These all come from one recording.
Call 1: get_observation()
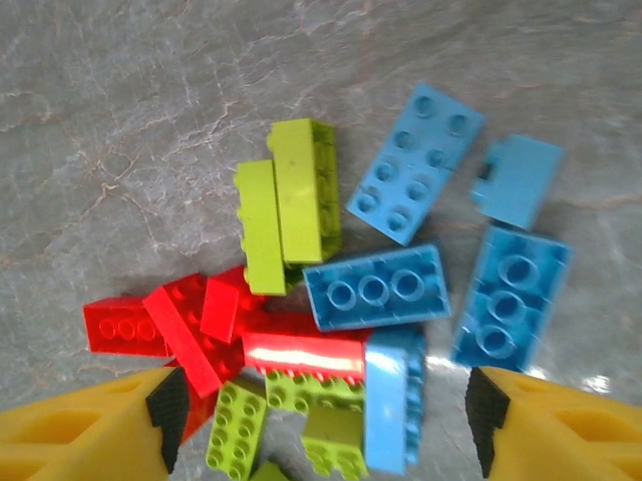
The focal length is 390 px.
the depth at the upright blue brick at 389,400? 17.8 centimeters
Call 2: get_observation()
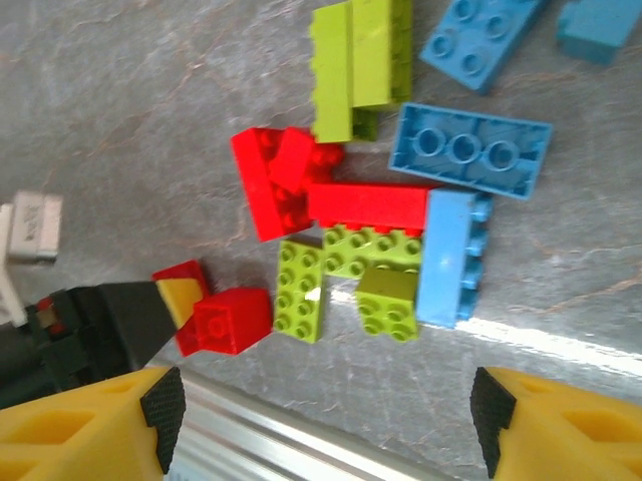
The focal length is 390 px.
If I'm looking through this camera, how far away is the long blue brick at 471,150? 17.7 centimeters
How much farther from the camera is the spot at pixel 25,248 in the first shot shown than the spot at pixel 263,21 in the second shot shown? 5.2 centimeters
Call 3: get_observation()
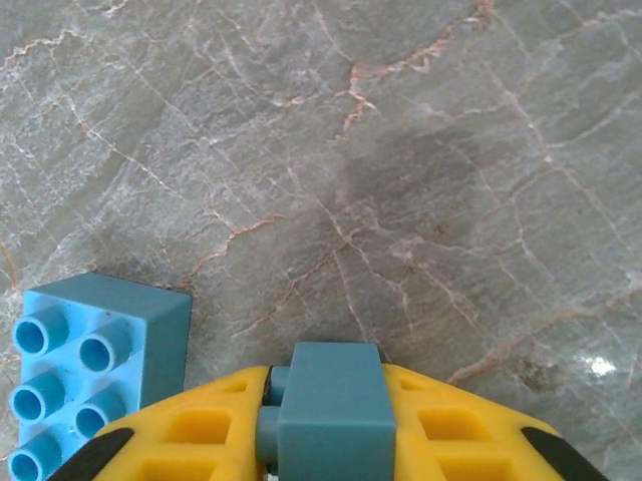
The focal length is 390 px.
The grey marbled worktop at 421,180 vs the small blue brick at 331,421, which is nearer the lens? the small blue brick
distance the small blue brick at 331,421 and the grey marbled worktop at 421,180 5.2 centimeters
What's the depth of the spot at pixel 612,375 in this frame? 8.4 centimeters
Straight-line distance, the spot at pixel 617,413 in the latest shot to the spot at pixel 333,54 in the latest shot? 10.0 centimeters
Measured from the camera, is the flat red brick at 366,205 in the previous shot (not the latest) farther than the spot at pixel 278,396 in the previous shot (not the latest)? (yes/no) no
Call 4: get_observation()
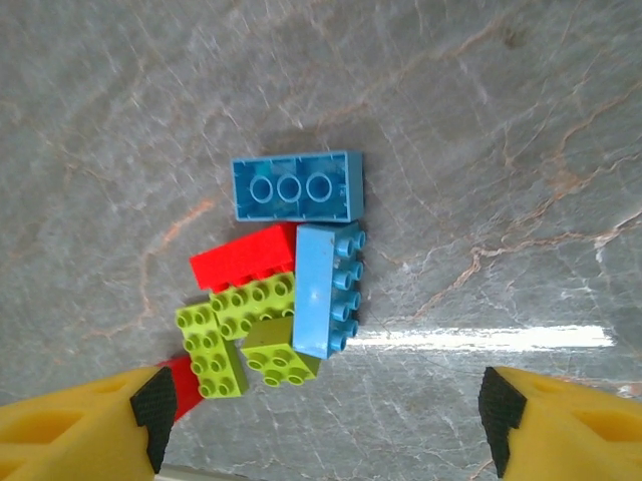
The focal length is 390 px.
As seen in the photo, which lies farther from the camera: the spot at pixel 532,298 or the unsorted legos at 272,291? the unsorted legos at 272,291
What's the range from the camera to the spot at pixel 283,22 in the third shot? 8.7 centimeters
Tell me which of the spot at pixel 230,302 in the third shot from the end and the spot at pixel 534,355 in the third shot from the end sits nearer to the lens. the spot at pixel 534,355 in the third shot from the end
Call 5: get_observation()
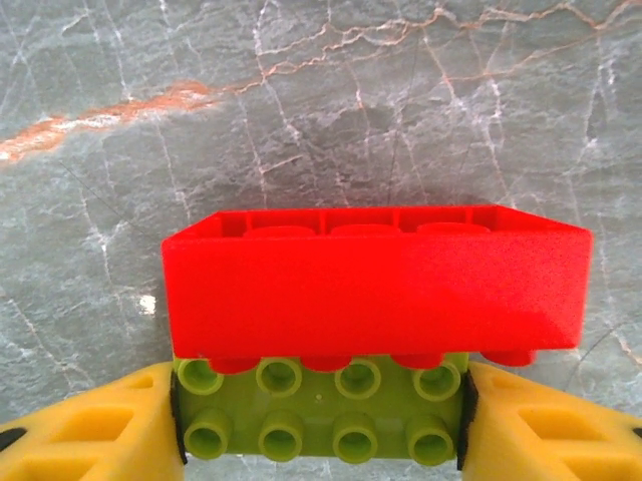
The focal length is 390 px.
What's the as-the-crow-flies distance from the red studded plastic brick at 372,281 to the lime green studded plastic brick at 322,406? 3.9 centimeters
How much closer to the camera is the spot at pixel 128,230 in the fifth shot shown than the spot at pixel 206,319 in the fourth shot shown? 15.5 centimeters
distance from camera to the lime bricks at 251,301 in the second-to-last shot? 22.9 centimeters
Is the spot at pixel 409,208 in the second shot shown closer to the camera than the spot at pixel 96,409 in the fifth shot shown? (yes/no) no
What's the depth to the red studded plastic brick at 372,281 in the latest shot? 5.9 centimeters
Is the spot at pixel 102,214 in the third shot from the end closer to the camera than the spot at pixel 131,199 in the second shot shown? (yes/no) yes
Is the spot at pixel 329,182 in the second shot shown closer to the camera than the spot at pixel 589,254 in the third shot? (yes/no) no
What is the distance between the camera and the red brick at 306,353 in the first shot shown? 18.9 centimeters
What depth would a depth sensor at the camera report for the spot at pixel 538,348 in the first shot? 18.3 centimeters
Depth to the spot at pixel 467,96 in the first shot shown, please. 17.6 centimeters
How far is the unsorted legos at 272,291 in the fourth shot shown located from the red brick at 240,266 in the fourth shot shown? 2.9 centimeters
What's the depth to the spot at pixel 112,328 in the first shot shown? 24.5 centimeters
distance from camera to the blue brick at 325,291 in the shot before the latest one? 18.1 centimeters
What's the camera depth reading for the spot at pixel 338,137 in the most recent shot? 8.4 centimeters
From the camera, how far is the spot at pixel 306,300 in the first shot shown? 21.9 centimeters
